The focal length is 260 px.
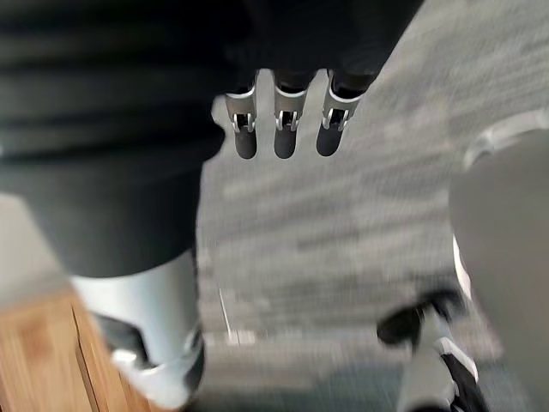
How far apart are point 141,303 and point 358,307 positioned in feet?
2.111

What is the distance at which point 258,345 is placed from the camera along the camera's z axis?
0.761m

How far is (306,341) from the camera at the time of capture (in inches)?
27.36

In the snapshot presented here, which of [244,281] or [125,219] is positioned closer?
[125,219]

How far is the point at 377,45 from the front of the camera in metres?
0.063

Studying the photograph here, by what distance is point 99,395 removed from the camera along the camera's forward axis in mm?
596

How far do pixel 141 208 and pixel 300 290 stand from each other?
2.197 feet

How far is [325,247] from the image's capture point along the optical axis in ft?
2.114

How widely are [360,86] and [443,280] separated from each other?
1.904 feet

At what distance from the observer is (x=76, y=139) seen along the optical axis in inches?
1.79

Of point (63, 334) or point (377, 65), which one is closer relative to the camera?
point (377, 65)

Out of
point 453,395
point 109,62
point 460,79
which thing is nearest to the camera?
point 109,62

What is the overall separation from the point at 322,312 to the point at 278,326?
140 mm

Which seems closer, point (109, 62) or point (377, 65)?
point (109, 62)

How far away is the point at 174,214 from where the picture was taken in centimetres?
6.3

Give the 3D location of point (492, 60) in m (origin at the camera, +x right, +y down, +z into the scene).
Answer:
(0.430, -0.297, 0.486)

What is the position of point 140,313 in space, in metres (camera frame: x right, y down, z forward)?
(-0.034, 0.026, 0.068)

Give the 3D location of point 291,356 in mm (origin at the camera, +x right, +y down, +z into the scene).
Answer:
(66, 390, 720)

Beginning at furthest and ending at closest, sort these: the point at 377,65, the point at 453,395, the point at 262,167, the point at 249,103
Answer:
the point at 262,167
the point at 453,395
the point at 249,103
the point at 377,65

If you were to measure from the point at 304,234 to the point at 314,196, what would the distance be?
10.0cm

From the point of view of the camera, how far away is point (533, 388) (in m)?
0.154

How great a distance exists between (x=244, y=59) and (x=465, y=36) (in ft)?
2.207

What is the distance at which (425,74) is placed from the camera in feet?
1.737
